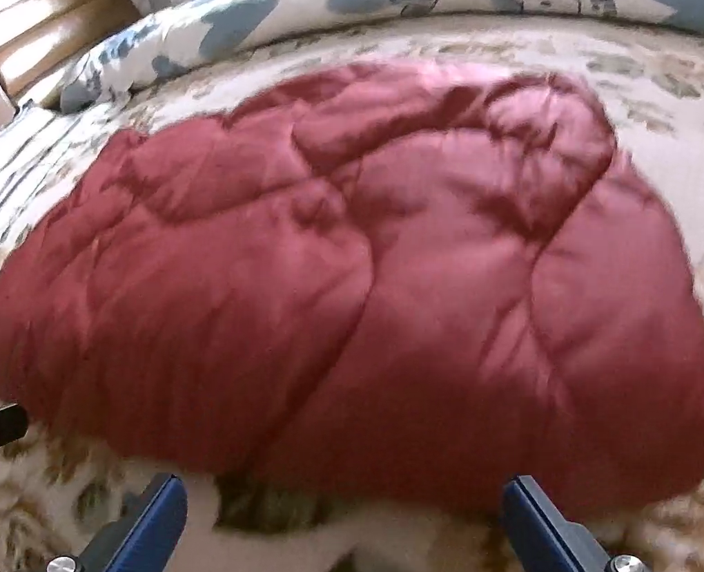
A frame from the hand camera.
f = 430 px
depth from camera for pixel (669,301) 13.0cm.
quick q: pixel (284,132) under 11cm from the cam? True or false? False.
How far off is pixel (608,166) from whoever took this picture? 19.9cm.
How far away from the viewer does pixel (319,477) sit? 15.0cm.
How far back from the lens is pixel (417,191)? 18.4cm.
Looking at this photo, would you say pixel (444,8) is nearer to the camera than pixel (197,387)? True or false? False.
